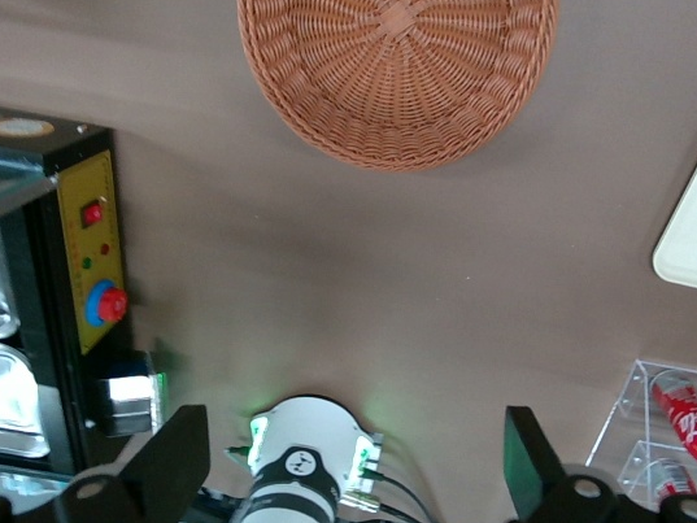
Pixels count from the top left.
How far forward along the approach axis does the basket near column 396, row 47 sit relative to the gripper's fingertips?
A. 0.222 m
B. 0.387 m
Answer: B
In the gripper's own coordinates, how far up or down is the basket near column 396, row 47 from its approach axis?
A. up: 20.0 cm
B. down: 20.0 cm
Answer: A
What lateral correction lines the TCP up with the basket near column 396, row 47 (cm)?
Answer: Right: 1.3 cm.
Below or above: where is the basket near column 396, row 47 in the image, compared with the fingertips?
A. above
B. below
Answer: A
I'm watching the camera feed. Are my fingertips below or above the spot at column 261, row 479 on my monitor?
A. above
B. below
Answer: A
